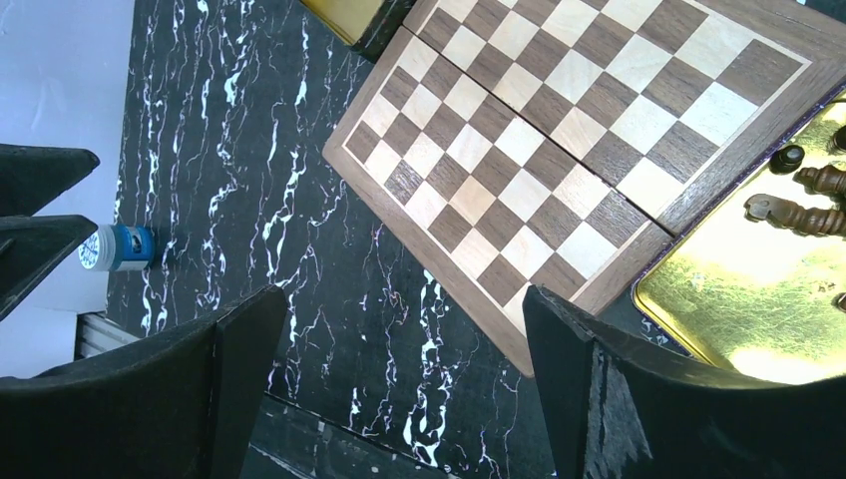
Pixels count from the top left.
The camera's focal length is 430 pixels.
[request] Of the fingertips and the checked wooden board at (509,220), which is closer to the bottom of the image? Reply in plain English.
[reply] The fingertips are nearer the bottom of the image than the checked wooden board at (509,220).
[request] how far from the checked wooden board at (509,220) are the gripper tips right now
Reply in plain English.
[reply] Straight-line range from the fingertips to the checked wooden board at (509,220): 0.202m.
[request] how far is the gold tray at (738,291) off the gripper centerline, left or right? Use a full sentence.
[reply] The lateral shift required before the jaws line up with the gold tray at (738,291) is 0.213m right.
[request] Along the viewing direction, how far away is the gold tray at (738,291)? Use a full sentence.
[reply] The picture puts the gold tray at (738,291) at a depth of 0.277m.
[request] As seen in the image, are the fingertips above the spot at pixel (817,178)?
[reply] No.
